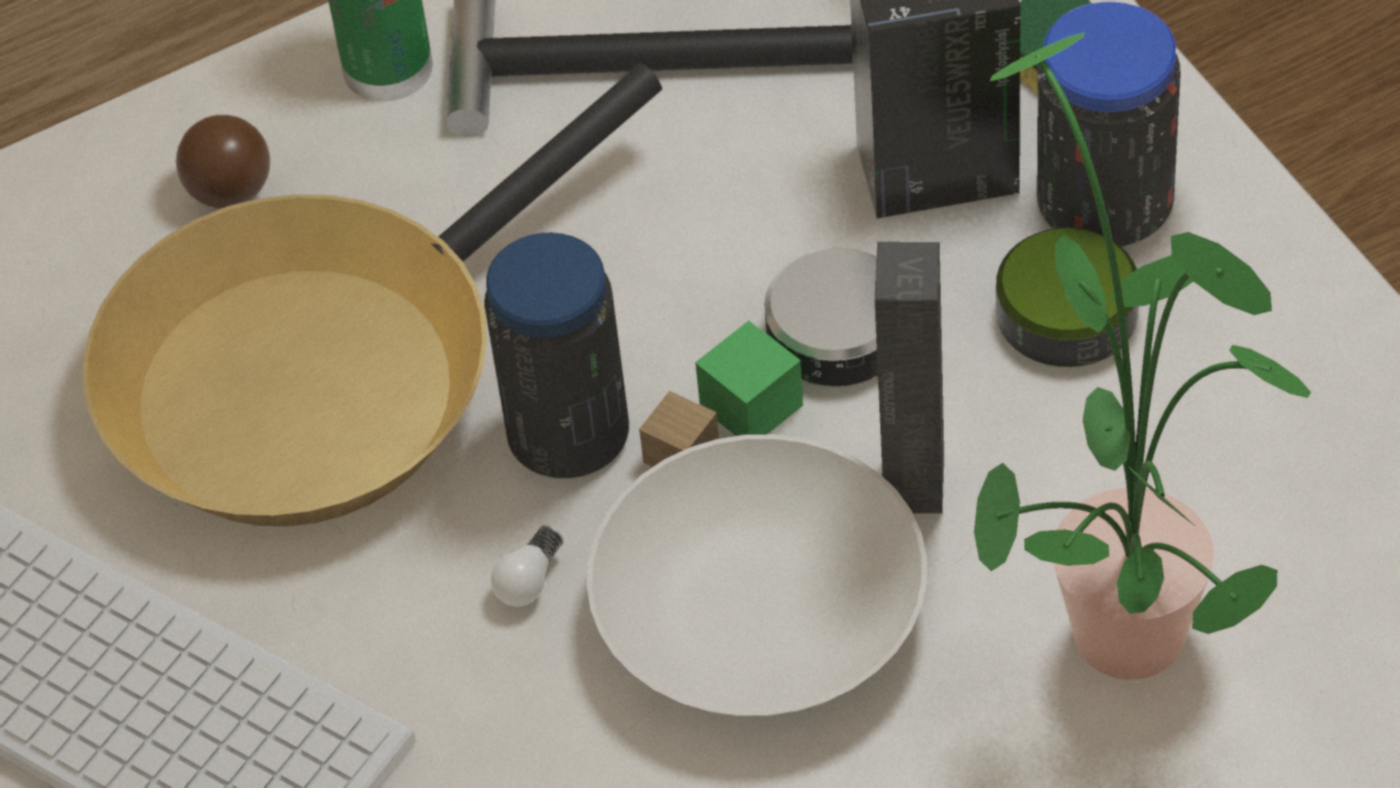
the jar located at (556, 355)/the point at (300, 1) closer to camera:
jar located at (556, 355)
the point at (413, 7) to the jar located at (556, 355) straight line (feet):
1
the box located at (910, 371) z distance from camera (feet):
7
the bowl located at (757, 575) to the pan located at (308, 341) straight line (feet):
1
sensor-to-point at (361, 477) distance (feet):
8
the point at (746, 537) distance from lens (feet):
7
